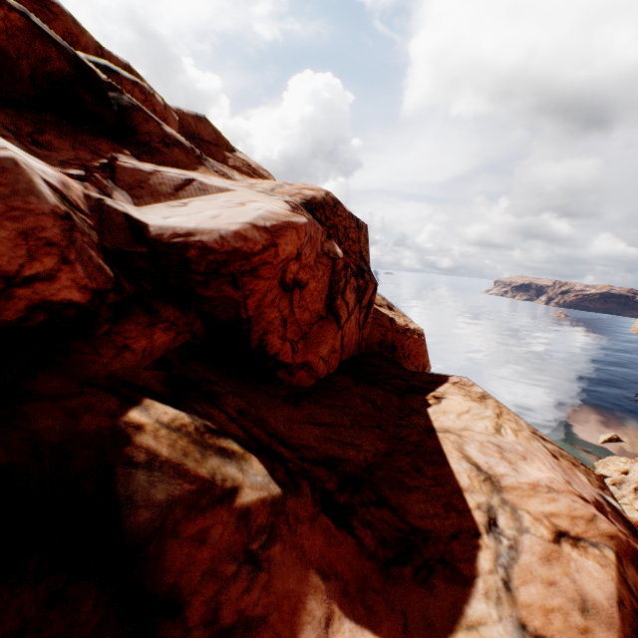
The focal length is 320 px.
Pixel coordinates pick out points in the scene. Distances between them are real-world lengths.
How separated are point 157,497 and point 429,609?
523 cm

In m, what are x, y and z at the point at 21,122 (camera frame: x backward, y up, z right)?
(-9.75, 6.02, -9.09)

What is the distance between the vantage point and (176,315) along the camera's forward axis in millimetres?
8266

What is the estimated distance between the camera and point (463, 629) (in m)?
5.58

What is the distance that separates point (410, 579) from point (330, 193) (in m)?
15.2

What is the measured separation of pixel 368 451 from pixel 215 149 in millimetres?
25471

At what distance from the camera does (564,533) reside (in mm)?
6918

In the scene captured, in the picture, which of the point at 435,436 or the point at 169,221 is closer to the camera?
the point at 169,221

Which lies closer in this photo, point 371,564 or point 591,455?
point 371,564

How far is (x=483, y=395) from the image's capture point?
11633 mm

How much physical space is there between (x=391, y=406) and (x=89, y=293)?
29.8ft

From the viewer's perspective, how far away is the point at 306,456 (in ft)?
25.0

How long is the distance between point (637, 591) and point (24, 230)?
13.9 metres

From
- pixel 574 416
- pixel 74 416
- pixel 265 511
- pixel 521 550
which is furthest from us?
pixel 574 416

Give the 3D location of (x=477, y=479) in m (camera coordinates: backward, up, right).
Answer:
(-8.06, -4.07, 3.99)

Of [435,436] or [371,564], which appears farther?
[435,436]

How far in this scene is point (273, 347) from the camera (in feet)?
32.7

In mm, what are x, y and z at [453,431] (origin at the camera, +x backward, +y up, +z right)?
(-9609, -3378, 4039)

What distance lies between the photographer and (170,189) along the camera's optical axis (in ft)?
36.9

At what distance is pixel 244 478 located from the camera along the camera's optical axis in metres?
5.91

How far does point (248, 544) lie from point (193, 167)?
1463 cm

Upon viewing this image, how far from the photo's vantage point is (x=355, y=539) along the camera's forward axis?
6.46 metres

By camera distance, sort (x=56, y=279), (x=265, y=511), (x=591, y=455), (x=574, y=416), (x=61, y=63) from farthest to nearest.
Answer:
(x=574, y=416)
(x=591, y=455)
(x=61, y=63)
(x=56, y=279)
(x=265, y=511)
